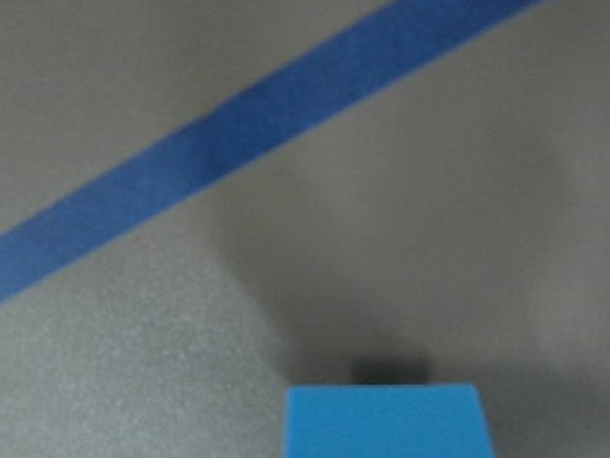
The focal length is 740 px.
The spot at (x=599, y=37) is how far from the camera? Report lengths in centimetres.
Estimated at 10.0 centimetres.

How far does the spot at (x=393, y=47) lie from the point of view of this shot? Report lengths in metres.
Approximately 0.103 metres.

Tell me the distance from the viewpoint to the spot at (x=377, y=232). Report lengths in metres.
It's roughly 0.119 metres from the lens.

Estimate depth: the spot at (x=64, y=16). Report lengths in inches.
That's 4.1 inches.

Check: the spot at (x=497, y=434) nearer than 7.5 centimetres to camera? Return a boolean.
False

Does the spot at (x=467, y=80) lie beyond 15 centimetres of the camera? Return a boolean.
False

